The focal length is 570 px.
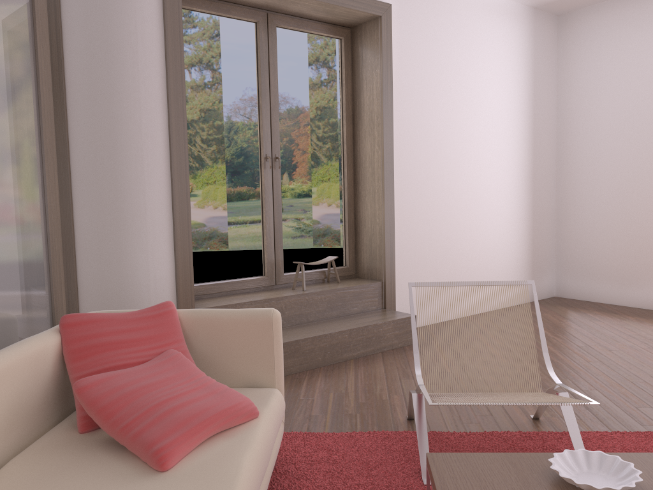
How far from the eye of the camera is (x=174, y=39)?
3724 mm

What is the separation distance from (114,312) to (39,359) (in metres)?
0.52

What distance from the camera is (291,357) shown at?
3.97m

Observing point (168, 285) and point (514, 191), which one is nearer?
point (168, 285)

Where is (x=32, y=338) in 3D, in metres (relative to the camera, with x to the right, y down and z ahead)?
(-1.06, 0.34, 2.03)

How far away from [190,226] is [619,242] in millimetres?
4622

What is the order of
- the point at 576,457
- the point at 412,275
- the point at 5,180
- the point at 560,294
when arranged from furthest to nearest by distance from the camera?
the point at 560,294
the point at 412,275
the point at 5,180
the point at 576,457

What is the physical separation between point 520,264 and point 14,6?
5.36 m

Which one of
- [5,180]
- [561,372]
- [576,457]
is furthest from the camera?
[561,372]

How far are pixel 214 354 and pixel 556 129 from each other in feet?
17.9

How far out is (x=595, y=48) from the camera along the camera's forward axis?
613 centimetres

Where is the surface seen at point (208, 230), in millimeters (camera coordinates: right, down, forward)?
(-914, -111, 4369)

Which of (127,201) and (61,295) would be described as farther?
(127,201)

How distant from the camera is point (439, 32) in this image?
5.29 metres

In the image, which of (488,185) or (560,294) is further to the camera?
(560,294)

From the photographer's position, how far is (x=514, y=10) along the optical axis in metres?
5.95

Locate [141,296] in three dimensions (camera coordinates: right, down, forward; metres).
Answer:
(-1.23, 0.34, 3.75)

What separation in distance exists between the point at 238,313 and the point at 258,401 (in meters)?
0.41

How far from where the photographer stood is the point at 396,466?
2568 mm

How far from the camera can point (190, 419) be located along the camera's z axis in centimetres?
183

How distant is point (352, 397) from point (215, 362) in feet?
4.24

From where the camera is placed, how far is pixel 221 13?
4.33 meters

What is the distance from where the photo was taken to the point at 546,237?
21.5 ft
